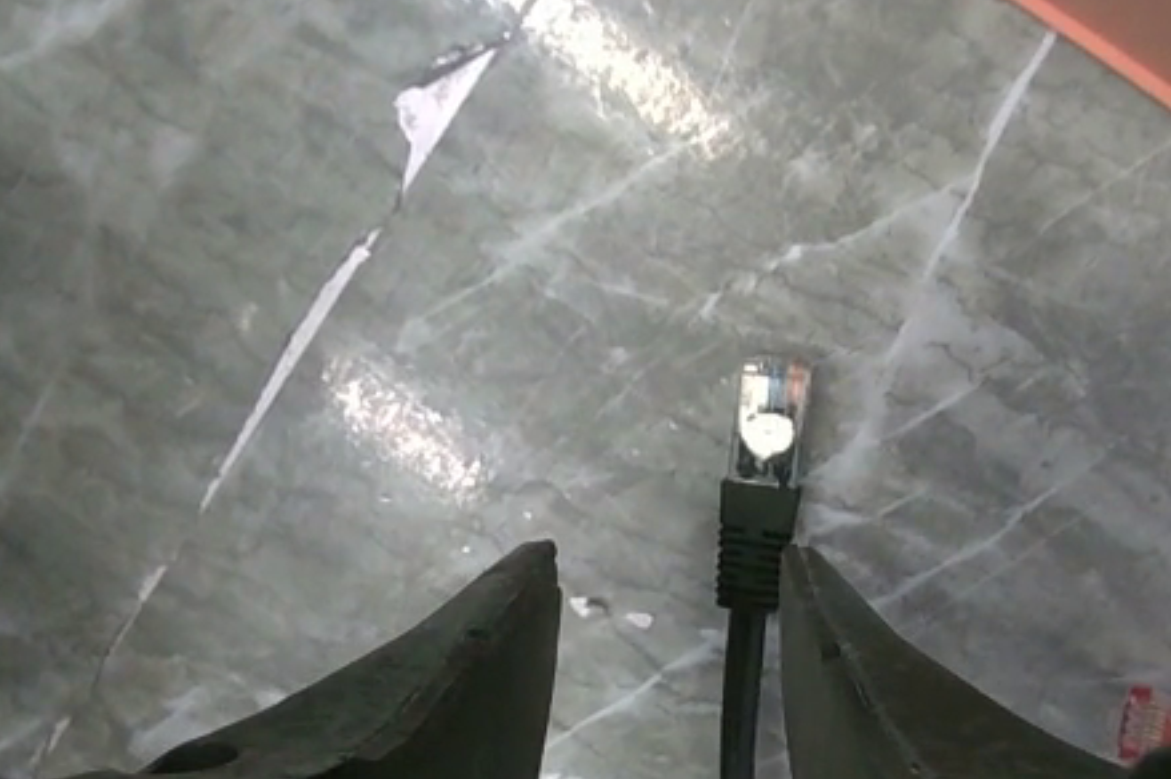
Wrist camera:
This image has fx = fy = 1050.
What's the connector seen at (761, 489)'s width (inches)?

Just about 0.5 in.

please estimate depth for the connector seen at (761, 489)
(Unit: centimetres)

I'd say 17.5 cm.

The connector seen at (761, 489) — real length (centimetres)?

I'd guess 4.3 cm.

